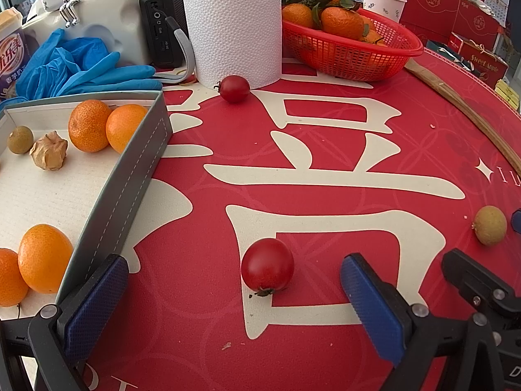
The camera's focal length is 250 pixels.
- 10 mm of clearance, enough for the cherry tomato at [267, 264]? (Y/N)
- N
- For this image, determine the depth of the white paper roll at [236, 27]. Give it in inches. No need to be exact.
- roughly 6 in
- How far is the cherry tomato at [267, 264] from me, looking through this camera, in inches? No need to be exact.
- roughly 4 in
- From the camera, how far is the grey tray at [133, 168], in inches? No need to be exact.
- roughly 5 in
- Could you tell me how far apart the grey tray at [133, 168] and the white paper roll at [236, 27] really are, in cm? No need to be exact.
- roughly 12 cm
